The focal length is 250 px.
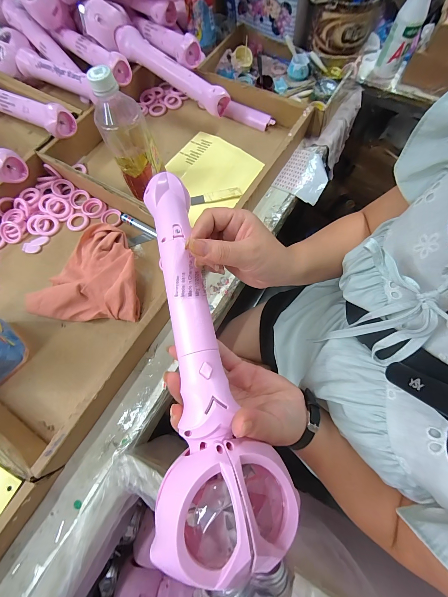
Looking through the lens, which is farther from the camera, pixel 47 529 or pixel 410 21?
pixel 410 21

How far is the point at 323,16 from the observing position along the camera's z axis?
0.476 meters

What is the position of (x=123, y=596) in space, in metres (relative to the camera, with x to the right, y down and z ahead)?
(-0.155, 0.460, 0.391)

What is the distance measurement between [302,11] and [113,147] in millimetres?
499

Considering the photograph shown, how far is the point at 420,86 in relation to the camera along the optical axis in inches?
20.04

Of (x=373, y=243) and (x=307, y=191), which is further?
(x=307, y=191)

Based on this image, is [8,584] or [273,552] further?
[8,584]

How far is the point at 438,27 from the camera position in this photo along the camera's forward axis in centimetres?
44.7

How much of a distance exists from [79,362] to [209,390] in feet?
0.843

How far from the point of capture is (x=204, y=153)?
0.470 meters

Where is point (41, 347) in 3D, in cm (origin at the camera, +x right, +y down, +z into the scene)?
(-26.9, 7.1, 36.2)

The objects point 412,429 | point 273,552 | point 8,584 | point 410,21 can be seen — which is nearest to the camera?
point 273,552

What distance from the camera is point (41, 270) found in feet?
1.348

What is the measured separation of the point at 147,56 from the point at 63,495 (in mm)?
744

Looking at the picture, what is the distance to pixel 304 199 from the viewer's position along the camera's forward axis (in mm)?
454

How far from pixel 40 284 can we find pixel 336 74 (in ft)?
2.415

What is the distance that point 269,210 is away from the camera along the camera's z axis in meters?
0.438

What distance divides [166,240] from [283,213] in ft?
0.897

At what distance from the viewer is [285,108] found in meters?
0.471

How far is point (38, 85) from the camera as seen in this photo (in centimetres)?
53.1

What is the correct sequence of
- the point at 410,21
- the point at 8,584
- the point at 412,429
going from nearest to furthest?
the point at 412,429 < the point at 8,584 < the point at 410,21

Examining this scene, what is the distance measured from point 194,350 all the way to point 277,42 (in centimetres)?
72.0

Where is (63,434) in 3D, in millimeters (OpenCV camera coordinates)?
(-180, 151, 278)
